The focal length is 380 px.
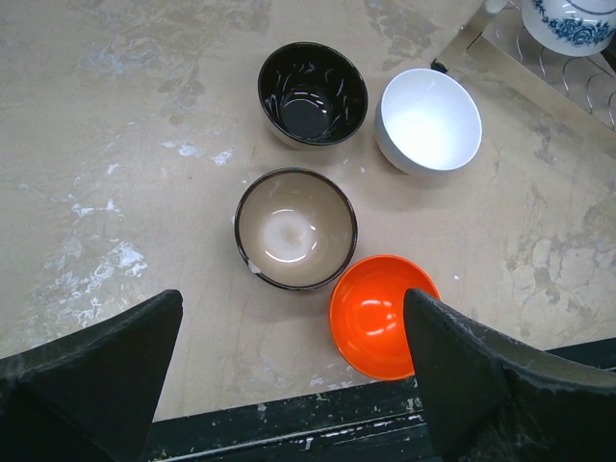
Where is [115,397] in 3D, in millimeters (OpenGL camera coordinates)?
(-53, -44, -100)

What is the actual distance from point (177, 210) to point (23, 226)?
0.439 ft

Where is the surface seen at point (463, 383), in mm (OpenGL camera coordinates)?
(35, -35, -87)

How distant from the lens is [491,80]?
1.666ft

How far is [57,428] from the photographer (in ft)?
0.257

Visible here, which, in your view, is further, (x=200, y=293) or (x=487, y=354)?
(x=200, y=293)

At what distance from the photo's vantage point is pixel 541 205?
48.3 cm

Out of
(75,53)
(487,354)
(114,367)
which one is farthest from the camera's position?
(75,53)

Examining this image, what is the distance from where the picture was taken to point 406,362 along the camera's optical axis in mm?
348

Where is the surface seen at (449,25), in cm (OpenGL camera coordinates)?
(18.8, 28.8, -51.1)

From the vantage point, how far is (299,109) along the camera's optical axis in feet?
1.356

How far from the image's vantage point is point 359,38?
1.541ft

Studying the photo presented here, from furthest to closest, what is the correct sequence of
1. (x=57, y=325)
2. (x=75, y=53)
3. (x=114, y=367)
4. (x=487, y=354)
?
1. (x=75, y=53)
2. (x=57, y=325)
3. (x=114, y=367)
4. (x=487, y=354)

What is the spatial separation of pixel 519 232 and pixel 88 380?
491mm

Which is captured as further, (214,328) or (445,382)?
(214,328)

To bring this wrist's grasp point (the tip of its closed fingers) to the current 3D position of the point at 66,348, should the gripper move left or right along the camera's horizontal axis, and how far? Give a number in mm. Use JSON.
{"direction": "left", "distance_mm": 51}

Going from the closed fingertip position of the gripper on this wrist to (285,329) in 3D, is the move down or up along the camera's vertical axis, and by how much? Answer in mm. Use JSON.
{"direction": "down", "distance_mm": 70}

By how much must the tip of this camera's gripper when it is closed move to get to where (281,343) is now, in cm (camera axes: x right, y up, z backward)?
(-2.3, -8.2, -22.0)

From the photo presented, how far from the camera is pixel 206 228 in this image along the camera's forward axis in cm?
37.4

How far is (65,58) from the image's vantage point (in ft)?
1.232

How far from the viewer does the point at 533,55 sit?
53.8 centimetres

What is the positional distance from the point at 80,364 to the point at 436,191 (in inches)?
16.67

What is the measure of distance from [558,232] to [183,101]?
485 mm

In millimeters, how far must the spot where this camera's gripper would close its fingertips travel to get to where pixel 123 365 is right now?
64

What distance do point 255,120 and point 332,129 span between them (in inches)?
3.36

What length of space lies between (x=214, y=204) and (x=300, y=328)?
0.153 metres

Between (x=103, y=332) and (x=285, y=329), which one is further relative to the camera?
(x=285, y=329)
